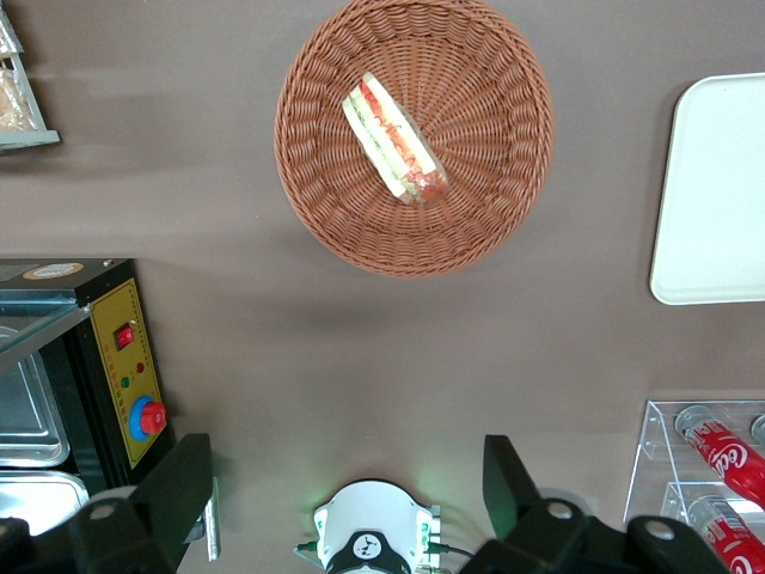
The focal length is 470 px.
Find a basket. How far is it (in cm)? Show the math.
Location: (478, 203)
Opposite edges: (274, 138), (552, 138)
Span in the image = 552 - 274 = 278 px
Physical span ~ 29.2 cm
Depth = focal length * physical span / span in the image = 470 * 29.2 / 278 = 49.4 cm
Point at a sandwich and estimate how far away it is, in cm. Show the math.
Location: (395, 140)
Opposite edges: (369, 157), (415, 127)
Span in the image = sqrt((415 - 369)**2 + (157 - 127)**2) = 55 px
Physical span ~ 5.2 cm
Depth = focal length * physical span / span in the image = 470 * 5.2 / 55 = 44.4 cm
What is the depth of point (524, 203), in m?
0.50
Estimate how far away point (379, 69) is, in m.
0.50
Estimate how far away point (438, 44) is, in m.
0.49
